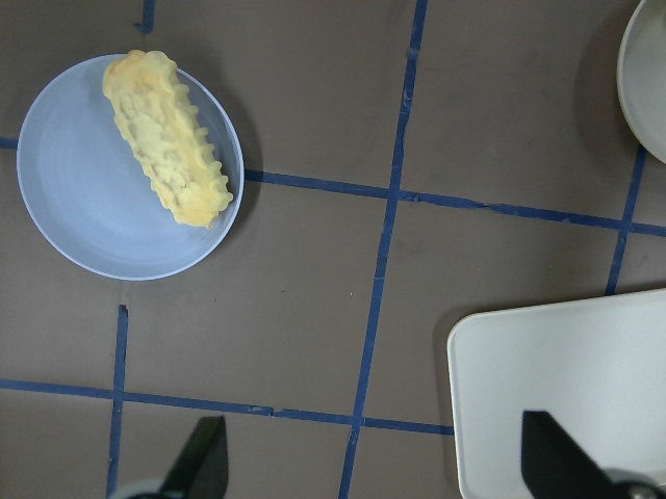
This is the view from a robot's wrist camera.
What planar move lines the claw up with the plate located at 91,202, no forward motion?
Answer:
Left 241 millimetres, up 69 millimetres
Compute the distance along the gripper's forward axis from the finger tips to the plate located at 91,202.
Answer:
301 millimetres
